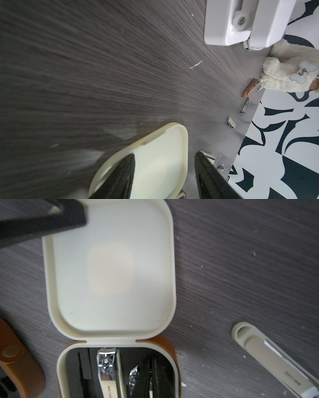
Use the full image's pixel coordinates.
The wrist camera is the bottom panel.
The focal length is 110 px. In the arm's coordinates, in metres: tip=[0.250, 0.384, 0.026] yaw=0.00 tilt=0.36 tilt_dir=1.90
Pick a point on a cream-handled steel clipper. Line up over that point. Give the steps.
Cream-handled steel clipper: at (276, 362)
Where the gripper would land: (157, 354)
Gap right in the picture ≈ 0.096 m
Gap up in the picture ≈ 0.004 m
Picture right, in the arm's axes = (cos(yaw), sin(yaw)) = (cos(0.00), sin(0.00)) = (1.000, 0.000)
Picture up, in the arm's axes = (-sin(yaw), cos(yaw)) = (0.000, 1.000)
Move = gap right × picture right + gap up × picture up = 0.096 × (1.000, 0.000) + 0.004 × (0.000, 1.000) = (0.096, 0.004) m
New position = tip + move = (0.250, 0.384) + (0.096, 0.004) = (0.346, 0.388) m
Distance to move = √(0.096² + 0.004²) = 0.096 m
Lined up before moving (within 0.02 m)? 0.096 ≥ 0.02, so no
